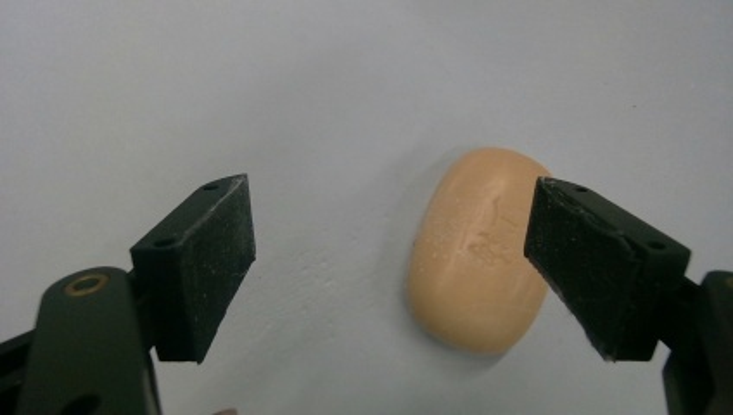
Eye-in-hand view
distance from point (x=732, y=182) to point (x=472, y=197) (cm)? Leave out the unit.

14.8

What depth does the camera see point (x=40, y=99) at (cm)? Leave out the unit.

20.1

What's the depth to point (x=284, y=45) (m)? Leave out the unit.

0.216

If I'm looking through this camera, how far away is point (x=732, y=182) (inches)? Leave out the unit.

7.6

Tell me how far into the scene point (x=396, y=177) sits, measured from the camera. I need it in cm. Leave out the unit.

19.1

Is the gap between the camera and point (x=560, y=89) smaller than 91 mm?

no

